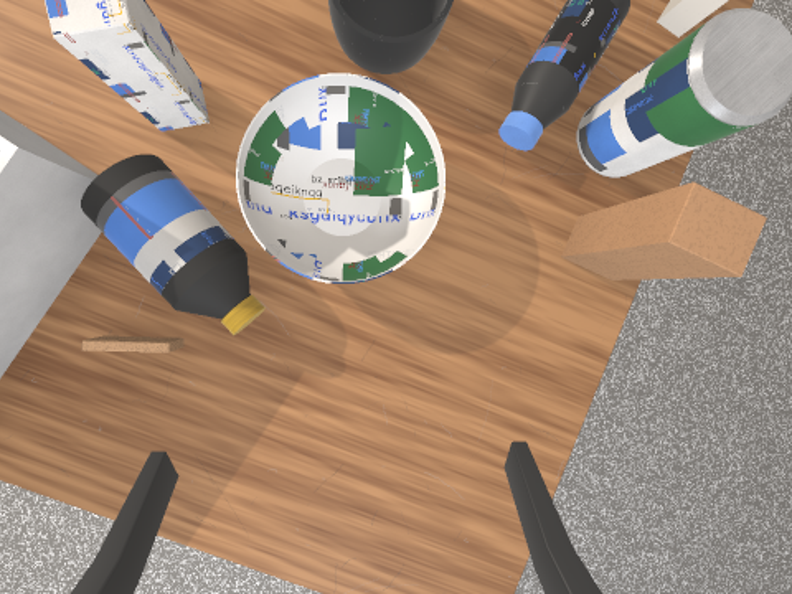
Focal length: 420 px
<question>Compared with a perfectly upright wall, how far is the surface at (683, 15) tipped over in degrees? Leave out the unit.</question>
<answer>0</answer>
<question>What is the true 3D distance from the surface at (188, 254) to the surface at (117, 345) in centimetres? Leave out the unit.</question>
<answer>9.5</answer>
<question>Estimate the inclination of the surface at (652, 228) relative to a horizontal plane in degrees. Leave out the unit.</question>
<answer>90</answer>
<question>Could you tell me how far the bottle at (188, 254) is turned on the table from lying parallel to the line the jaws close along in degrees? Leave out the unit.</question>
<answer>50</answer>
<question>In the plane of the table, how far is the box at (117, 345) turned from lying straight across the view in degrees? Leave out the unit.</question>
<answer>2</answer>
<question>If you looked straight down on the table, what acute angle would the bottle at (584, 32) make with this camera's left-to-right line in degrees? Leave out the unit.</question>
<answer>58</answer>
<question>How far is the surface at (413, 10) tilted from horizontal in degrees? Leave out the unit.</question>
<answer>0</answer>
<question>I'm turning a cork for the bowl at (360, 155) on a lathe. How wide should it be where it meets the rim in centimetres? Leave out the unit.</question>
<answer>13.9</answer>
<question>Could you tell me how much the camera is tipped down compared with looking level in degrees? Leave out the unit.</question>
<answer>83</answer>
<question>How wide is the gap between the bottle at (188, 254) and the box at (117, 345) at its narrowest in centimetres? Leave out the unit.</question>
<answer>2.5</answer>
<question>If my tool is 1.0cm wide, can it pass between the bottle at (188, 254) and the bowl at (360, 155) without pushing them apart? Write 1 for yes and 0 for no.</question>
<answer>1</answer>
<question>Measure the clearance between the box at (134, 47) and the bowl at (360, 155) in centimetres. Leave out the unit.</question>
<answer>4.9</answer>
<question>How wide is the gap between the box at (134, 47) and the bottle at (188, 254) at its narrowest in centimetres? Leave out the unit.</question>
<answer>3.1</answer>
